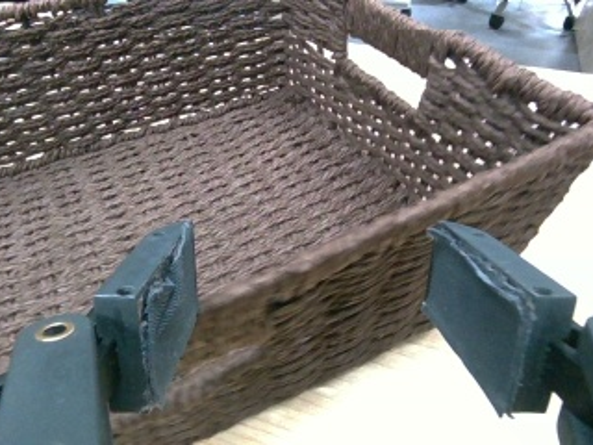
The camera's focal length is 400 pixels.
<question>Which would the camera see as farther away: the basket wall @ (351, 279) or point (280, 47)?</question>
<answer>point (280, 47)</answer>
